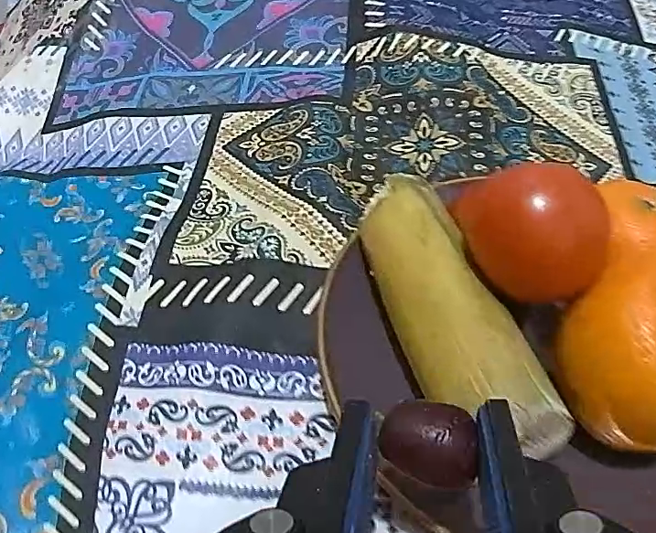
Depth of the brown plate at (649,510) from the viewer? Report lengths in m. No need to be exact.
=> 0.15m
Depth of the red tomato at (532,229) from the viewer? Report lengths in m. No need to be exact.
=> 0.16m
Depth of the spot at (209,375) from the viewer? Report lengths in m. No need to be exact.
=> 0.20m
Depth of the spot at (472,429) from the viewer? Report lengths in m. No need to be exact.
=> 0.11m
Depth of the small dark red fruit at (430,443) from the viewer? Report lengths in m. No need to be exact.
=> 0.11m
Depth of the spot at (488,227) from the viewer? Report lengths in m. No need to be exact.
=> 0.17m
